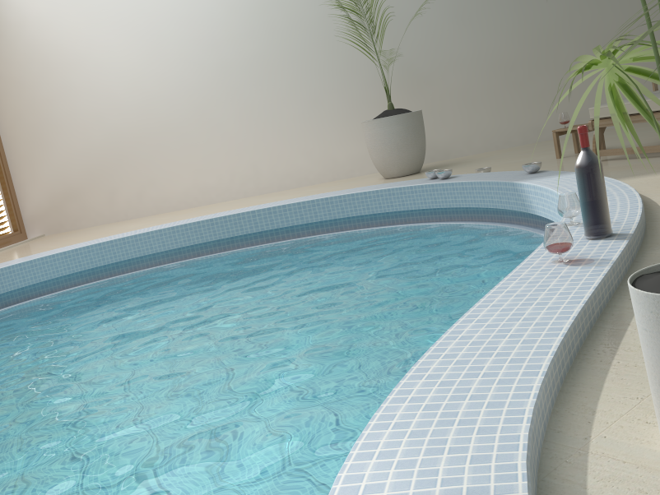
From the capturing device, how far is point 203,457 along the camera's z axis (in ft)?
7.87

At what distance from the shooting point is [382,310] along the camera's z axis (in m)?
3.67

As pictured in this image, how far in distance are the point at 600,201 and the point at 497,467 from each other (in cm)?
172

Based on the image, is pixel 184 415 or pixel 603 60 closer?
pixel 603 60

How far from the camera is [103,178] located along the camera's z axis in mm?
9149

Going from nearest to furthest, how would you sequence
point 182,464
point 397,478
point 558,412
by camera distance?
point 397,478
point 558,412
point 182,464

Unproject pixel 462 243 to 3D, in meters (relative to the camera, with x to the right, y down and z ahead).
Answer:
(0.89, -0.03, 4.88)

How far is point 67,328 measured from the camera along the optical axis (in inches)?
189

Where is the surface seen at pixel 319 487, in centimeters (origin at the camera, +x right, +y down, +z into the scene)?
(-3, 66, 204)

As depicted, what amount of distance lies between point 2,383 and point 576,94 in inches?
269

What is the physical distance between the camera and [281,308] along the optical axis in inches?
163

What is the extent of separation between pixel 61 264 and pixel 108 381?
10.3ft

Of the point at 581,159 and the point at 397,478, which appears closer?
the point at 397,478

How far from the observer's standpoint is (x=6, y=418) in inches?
127

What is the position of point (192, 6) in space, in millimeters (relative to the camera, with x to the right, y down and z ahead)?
(-1620, -2850, 8616)

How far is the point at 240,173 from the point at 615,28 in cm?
470

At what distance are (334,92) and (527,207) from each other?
14.2 ft

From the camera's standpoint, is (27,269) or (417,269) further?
(27,269)

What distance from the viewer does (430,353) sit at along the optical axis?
1903 mm

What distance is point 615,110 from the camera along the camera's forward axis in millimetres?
1608

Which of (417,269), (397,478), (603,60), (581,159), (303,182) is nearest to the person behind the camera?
(397,478)

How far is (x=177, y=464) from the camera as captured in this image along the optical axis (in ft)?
7.85

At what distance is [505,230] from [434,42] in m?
4.04
